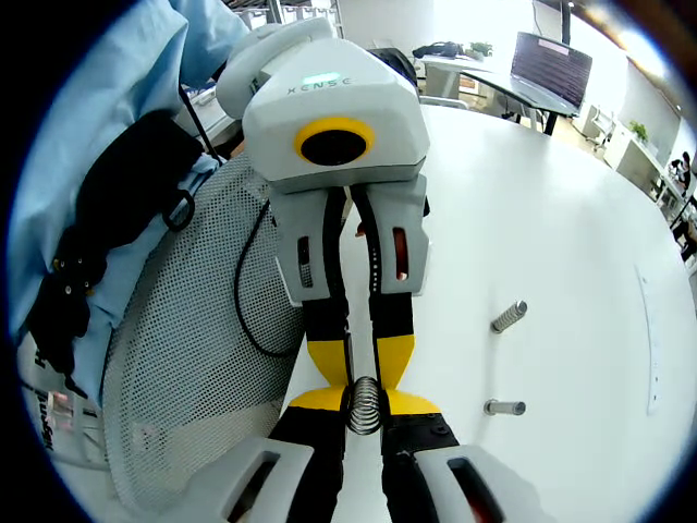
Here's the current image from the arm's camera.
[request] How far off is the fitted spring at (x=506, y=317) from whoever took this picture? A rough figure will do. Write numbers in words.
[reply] Eighteen centimetres
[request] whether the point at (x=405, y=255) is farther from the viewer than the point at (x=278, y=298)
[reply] No
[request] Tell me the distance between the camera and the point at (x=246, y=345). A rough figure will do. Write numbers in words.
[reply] Twenty-two centimetres
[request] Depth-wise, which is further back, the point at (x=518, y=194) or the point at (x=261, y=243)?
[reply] The point at (x=518, y=194)
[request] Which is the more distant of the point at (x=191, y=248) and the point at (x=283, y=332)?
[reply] The point at (x=283, y=332)
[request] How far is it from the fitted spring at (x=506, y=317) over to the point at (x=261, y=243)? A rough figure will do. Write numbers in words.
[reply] Twenty-six centimetres
